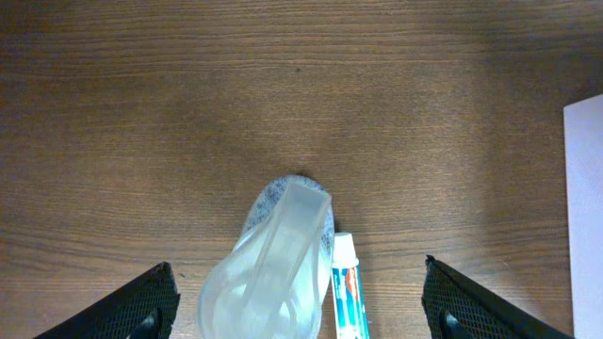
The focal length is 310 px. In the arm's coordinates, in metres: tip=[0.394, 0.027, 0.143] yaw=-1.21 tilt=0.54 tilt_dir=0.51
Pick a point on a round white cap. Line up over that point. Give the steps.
Round white cap: at (344, 252)
Going straight down, the gripper lands at: (299, 278)
Gap right in the image ≈ 0.020 m
Gap up in the image ≈ -0.016 m (measured parallel to the ground, though from here the point appears above the landing spot)
Image right, in the arm's axes = (cos(yaw), sin(yaw)) = (cos(-1.21), sin(-1.21)) = (0.353, -0.936)
Image up, in the arm's axes = (-sin(yaw), cos(yaw)) = (0.936, 0.353)
Move = gap right × image right + gap up × image up = 0.020 × (0.353, -0.936) + (-0.016) × (0.936, 0.353) = (-0.008, -0.024) m
Target = tip + move = (0.394, 0.027) + (-0.008, -0.024) = (0.386, 0.003) m
Length of the move = √((-0.008)² + (-0.024)²) = 0.025 m
Lined up before moving (within 0.02 m)? 0.025 ≥ 0.02, so no
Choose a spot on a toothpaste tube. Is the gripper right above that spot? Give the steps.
Toothpaste tube: at (346, 283)
Going straight down, the gripper lands at: (299, 278)
Gap right in the image ≈ 0.021 m
Gap up in the image ≈ -0.039 m
Image right, in the arm's axes = (cos(yaw), sin(yaw)) = (cos(-1.21), sin(-1.21)) = (0.353, -0.936)
Image up, in the arm's axes = (-sin(yaw), cos(yaw)) = (0.936, 0.353)
Move = gap right × image right + gap up × image up = 0.021 × (0.353, -0.936) + (-0.039) × (0.936, 0.353) = (-0.029, -0.033) m
Target = tip + move = (0.394, 0.027) + (-0.029, -0.033) = (0.365, -0.006) m
Length of the move = √((-0.029)² + (-0.033)²) = 0.044 m
Lined up (within 0.02 m)? 0.044 ≥ 0.02, so no
